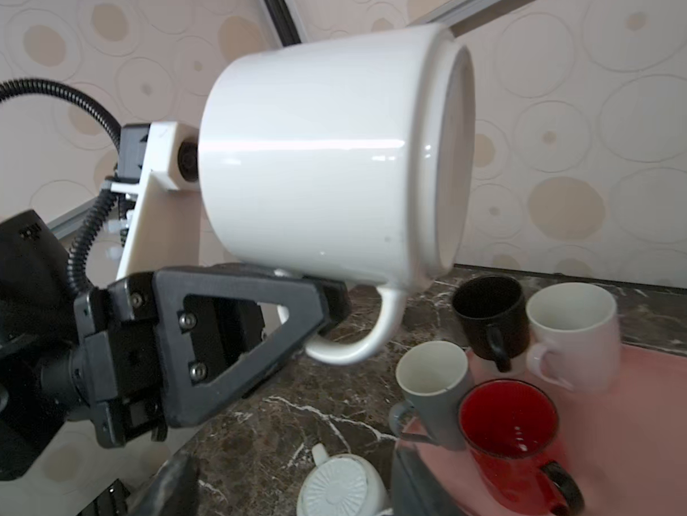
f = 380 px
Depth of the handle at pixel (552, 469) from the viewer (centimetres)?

~31.8 centimetres

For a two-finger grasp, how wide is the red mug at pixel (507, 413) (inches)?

~2.8 inches

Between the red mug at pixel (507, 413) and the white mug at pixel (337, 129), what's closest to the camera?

the white mug

